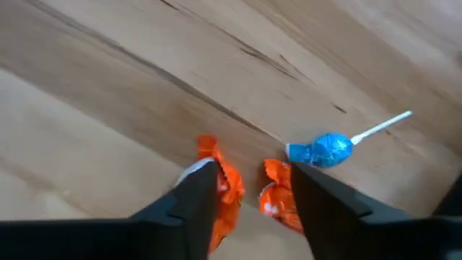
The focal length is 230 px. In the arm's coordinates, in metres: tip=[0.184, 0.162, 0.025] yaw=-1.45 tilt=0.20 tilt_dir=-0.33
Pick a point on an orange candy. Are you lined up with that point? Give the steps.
Orange candy: pixel (225, 189)
Spot straight below the gripper: (247, 149)
Offset right in the picture ≈ -0.015 m
Offset up in the picture ≈ -0.013 m
Picture right, in the arm's axes = (cos(yaw), sin(yaw)) = (cos(-1.45), sin(-1.45)) = (0.121, -0.993)
Picture up, in the arm's axes = (-sin(yaw), cos(yaw)) = (0.993, 0.121)
Move = offset right × picture right + offset up × picture up = -0.015 × (0.121, -0.993) + (-0.013) × (0.993, 0.121) = (-0.015, 0.013) m
Goal = tip + move = (0.184, 0.162) + (-0.015, 0.013) = (0.169, 0.175) m
Distance to move = √((-0.015)² + 0.013²) = 0.01985 m
Lined up (within 0.02 m)? 0.01985 < 0.02, so yes
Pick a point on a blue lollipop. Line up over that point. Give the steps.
Blue lollipop: pixel (323, 150)
Spot straight below the gripper: (247, 149)
Offset right in the picture ≈ 0.043 m
Offset up in the picture ≈ 0.002 m
Picture right, in the arm's axes = (cos(yaw), sin(yaw)) = (cos(-1.45), sin(-1.45)) = (0.121, -0.993)
Picture up, in the arm's axes = (-sin(yaw), cos(yaw)) = (0.993, 0.121)
Move = offset right × picture right + offset up × picture up = 0.043 × (0.121, -0.993) + 0.002 × (0.993, 0.121) = (0.007, -0.042) m
Goal = tip + move = (0.184, 0.162) + (0.007, -0.042) = (0.191, 0.120) m
Distance to move = √(0.007² + (-0.042)²) = 0.043 m
Lined up before the move (within 0.02 m)? 0.043 ≥ 0.02, so no
